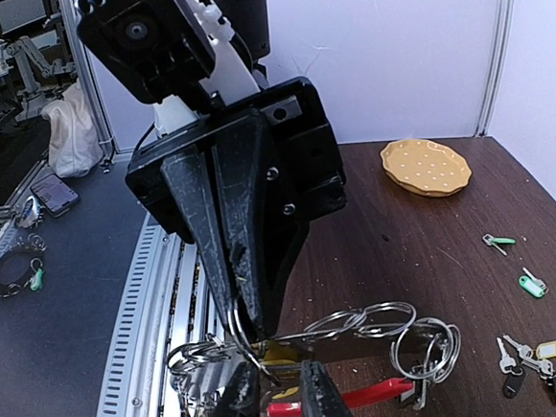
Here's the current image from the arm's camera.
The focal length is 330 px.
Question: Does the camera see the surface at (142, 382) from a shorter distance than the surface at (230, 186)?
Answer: no

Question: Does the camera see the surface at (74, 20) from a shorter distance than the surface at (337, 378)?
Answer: no

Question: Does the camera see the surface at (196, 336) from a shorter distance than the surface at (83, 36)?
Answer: no

